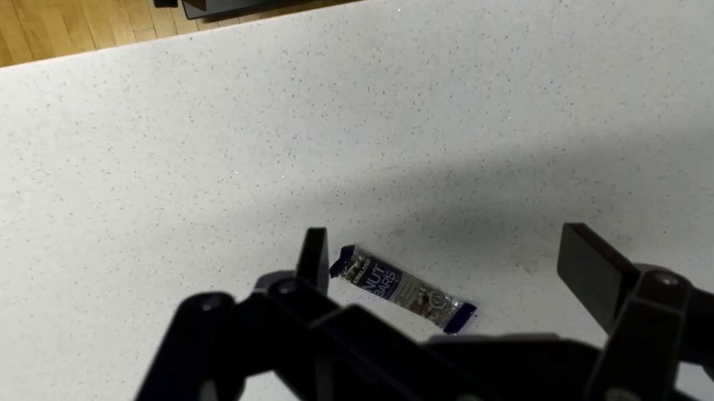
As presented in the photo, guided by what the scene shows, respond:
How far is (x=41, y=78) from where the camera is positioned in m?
0.40

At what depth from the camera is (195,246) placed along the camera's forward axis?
0.46 m

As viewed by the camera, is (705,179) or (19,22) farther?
(19,22)

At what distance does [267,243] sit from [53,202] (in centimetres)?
21.5

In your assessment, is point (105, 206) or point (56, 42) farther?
point (56, 42)

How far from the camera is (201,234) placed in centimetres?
45.2

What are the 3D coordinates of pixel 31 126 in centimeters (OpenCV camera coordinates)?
(-31.1, -7.1, 41.5)

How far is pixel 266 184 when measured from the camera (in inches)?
17.25

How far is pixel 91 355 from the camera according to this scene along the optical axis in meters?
0.49

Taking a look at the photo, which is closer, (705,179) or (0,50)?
(705,179)

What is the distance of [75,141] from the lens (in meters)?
0.42

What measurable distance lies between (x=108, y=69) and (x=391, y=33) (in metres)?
0.27

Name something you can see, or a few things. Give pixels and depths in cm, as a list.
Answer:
- bar (403,289): 45.5 cm

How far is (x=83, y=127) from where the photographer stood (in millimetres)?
417

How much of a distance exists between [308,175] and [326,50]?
12.2cm

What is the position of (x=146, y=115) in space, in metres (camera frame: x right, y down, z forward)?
(-0.202, -0.082, 0.415)

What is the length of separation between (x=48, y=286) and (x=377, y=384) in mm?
510

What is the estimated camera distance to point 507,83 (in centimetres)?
41.6
